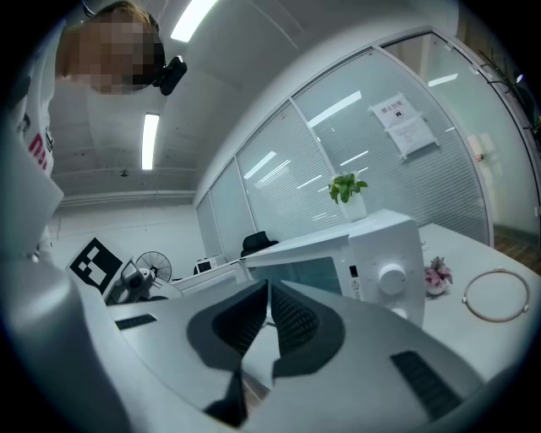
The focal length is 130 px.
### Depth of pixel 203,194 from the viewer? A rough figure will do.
254 centimeters

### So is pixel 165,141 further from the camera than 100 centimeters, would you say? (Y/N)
Y

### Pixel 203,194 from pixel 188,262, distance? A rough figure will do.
160 centimeters

